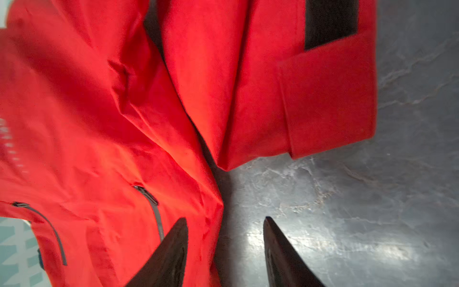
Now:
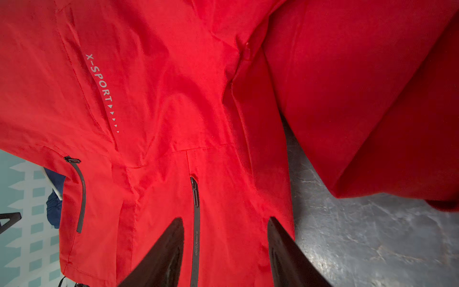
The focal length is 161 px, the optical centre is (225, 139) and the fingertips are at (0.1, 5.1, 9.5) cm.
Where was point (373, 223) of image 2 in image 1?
[272, 185]
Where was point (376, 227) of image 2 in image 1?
[274, 188]
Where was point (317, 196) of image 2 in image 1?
[233, 175]
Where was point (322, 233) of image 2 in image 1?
[243, 206]
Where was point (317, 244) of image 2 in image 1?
[242, 218]
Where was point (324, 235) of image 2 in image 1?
[245, 208]
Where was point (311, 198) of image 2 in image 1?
[230, 178]
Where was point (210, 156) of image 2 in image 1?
[141, 162]
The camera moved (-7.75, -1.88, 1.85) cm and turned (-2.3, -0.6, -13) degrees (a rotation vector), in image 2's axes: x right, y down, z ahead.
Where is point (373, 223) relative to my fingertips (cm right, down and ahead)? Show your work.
In image 1: (272, 185)
Lens distortion: small
With the camera's turn undone = (272, 185) rotated by (2.3, 0.6, 13) degrees = (263, 188)
Shift in x = 263 − 373 = -110 px
Pixels from centre = 263 − 225 = 38 px
Depth = (focal length × move right − pixels from centre × move ahead) / shift = (161 × (-7.75) − 38 × 1.85) / (-110) = (-1247.75 − 70.3) / (-110) = -1318.05 / (-110) = 12.0 cm
Right of the camera ≈ 11.0 cm
Down from the camera ≈ 5.9 cm
Offset = (right, down, depth) − fingertips = (11.0, 5.9, 12.0) − (0.1, 5.1, 9.5) = (10.9, 0.8, 2.5) cm
Would the fingertips close on that exact spot? no
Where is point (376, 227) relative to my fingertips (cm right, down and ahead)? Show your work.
In image 1: (274, 188)
Lens distortion: small
With the camera's turn undone = (274, 188) rotated by (2.3, 0.6, 13) degrees = (264, 191)
Shift in x = 264 − 376 = -112 px
Pixels from centre = 264 − 225 = 39 px
Depth = (focal length × move right − pixels from centre × move ahead) / shift = (161 × (-7.75) − 39 × 1.85) / (-112) = (-1247.75 − 72.15) / (-112) = -1319.9 / (-112) = 11.8 cm
Right of the camera ≈ 11.1 cm
Down from the camera ≈ 6.1 cm
Offset = (right, down, depth) − fingertips = (11.1, 6.1, 11.8) − (0.1, 5.1, 9.5) = (11.0, 1.0, 2.3) cm
Would the fingertips close on that exact spot? no
